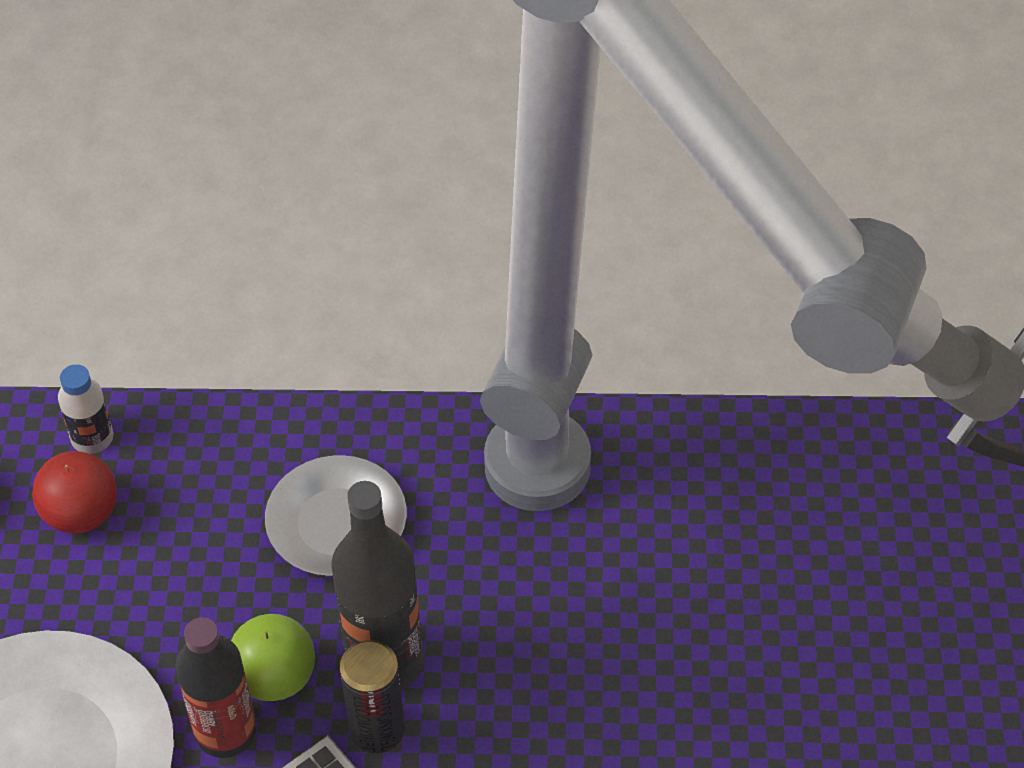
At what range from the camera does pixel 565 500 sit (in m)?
2.36

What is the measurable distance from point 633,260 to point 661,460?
4.108ft

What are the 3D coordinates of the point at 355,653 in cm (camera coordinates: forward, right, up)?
(212.3, -14.4, -24.8)

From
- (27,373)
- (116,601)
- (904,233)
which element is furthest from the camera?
(27,373)

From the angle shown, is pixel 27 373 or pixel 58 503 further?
pixel 27 373

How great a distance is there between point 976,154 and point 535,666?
177.0 cm

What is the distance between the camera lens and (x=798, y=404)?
2.44 metres

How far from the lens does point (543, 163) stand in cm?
194.9

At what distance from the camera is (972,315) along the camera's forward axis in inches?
139.79

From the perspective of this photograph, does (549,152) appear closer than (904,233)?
No

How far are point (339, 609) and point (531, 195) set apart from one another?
1.463 ft

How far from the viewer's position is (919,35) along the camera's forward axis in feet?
12.78

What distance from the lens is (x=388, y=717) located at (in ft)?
7.08

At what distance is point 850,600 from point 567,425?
332 millimetres

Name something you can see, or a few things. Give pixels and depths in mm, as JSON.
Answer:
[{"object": "bottle", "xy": [377, 584], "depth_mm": 2090}, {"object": "can", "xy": [372, 696], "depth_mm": 2114}]

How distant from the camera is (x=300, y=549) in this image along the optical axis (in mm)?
2335

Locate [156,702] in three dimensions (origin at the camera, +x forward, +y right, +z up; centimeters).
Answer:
(222.9, -34.4, -30.8)

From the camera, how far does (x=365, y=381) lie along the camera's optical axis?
349.6cm
